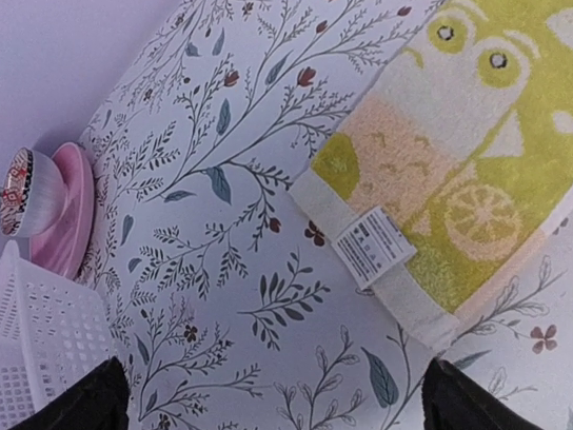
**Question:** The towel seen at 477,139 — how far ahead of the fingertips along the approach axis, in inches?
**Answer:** 3.7 inches

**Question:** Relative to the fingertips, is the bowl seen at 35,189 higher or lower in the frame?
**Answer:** higher

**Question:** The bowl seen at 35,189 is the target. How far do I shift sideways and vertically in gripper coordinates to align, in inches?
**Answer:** 11.2 inches left; 2.1 inches down

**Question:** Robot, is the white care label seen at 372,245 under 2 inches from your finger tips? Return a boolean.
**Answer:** false

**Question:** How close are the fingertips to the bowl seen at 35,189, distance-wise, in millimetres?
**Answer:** 398 millimetres

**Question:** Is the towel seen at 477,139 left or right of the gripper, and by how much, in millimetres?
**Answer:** 101 millimetres right

